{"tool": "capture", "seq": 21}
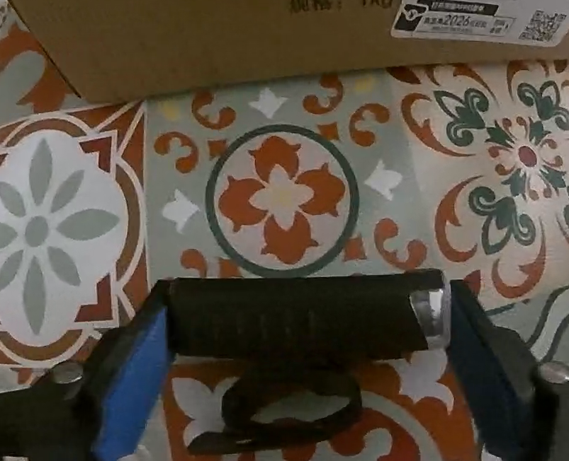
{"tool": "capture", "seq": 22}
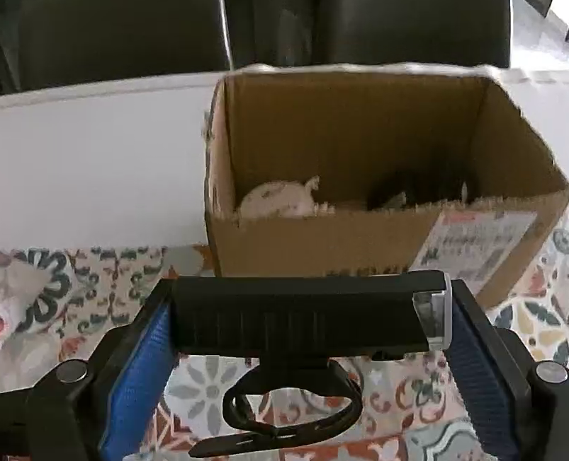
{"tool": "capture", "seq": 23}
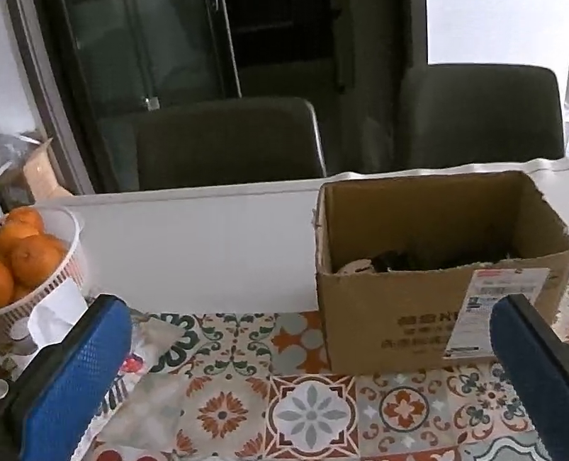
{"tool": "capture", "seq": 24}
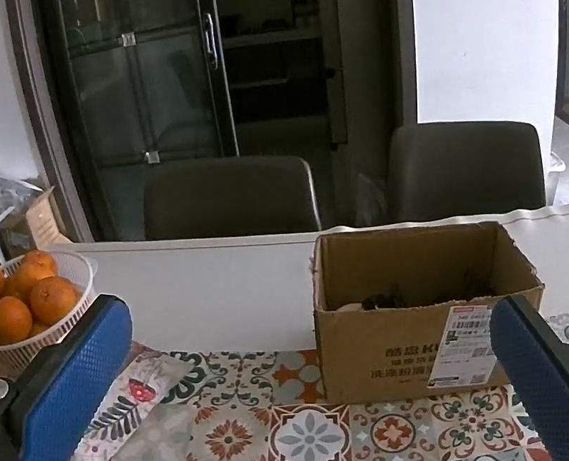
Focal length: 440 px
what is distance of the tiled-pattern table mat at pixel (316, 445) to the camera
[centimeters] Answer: 45.0
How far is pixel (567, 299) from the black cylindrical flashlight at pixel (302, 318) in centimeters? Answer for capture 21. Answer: 9.5
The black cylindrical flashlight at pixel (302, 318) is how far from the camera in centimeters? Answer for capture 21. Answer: 10.6
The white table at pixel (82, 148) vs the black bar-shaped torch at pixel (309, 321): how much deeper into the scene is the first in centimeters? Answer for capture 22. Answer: 39.6
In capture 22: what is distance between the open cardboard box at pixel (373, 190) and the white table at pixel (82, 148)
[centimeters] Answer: 35.5
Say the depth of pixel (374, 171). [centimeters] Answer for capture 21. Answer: 14.5
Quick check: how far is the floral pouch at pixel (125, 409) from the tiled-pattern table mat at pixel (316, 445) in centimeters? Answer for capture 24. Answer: 22.4
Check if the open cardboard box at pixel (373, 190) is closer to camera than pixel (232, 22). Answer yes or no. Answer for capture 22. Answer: yes
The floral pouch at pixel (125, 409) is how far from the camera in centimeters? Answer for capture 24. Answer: 46.5
